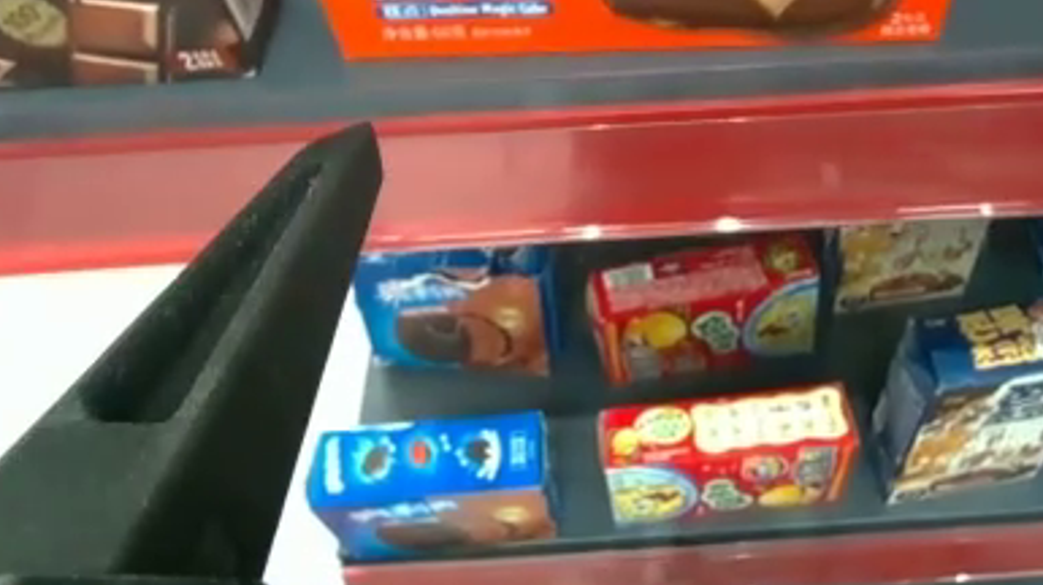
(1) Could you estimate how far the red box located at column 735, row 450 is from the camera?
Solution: 20.7 inches
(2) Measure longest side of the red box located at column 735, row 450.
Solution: 6.0 inches
